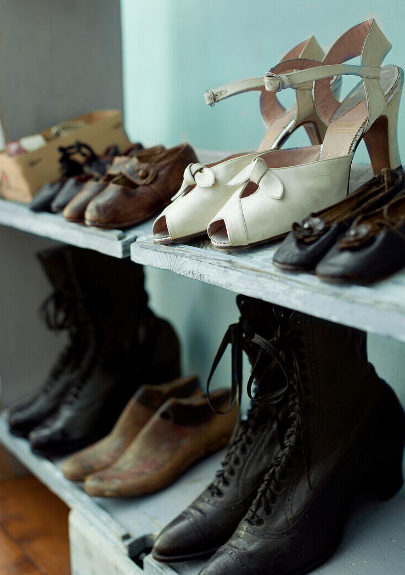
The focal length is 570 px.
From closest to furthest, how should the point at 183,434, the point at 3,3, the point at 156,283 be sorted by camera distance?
the point at 183,434 < the point at 3,3 < the point at 156,283

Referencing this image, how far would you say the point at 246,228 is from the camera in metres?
0.69

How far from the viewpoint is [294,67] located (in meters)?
0.78

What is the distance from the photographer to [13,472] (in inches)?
60.8

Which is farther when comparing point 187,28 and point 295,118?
point 187,28

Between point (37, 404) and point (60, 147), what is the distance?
61 cm

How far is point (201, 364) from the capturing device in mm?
1491

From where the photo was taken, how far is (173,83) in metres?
1.45

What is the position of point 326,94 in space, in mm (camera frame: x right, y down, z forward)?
(182, -284, 839)

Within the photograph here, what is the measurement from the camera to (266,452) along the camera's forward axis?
0.89 metres

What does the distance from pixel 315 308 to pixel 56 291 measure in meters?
0.84

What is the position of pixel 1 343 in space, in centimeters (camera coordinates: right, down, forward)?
(-53, 15, 152)

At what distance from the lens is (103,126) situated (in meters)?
1.30

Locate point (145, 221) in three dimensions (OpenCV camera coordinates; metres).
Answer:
(-0.09, -0.11, 0.95)

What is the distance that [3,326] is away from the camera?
1510 millimetres

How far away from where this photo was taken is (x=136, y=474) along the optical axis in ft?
3.47

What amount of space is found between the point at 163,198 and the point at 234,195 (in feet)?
0.85

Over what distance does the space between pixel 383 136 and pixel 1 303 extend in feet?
3.55

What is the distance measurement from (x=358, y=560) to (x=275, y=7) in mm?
996

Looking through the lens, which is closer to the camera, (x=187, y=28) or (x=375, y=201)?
(x=375, y=201)

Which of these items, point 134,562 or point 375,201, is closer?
point 375,201

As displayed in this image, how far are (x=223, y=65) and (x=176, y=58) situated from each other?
0.62ft

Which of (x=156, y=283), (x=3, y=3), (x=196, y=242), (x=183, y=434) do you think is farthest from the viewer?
(x=156, y=283)
